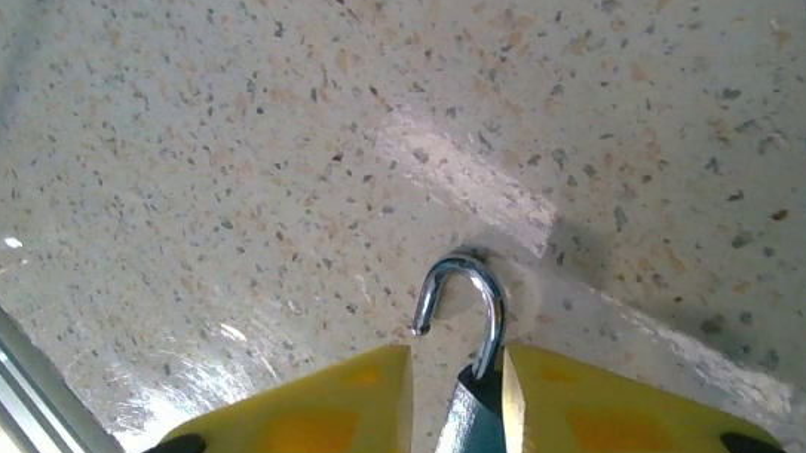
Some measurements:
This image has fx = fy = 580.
Please state the horizontal and vertical adjustment that aligns the gripper's axis with the padlock at (x=471, y=444). Use cm. Just the number. Use signs: + is left and up. (-0.3, -3.2)
camera to the padlock at (x=471, y=444) distance pls
Use cm. Just the number. 11.7
